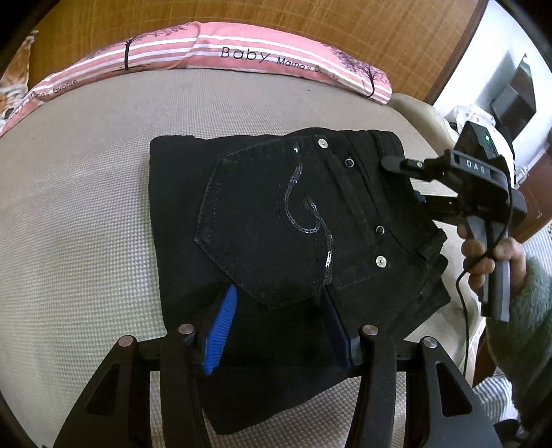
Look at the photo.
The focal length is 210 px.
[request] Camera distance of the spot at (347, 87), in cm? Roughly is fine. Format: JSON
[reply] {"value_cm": 42}
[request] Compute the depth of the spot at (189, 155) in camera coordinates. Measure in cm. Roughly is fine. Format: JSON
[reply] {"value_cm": 16}
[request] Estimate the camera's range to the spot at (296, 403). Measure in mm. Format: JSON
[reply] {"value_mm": 104}
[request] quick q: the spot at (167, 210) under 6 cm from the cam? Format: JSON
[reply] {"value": false}
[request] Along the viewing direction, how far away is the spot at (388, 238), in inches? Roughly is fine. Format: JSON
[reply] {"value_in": 7}
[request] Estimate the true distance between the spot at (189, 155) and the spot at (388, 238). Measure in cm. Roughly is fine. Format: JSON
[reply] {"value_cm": 18}
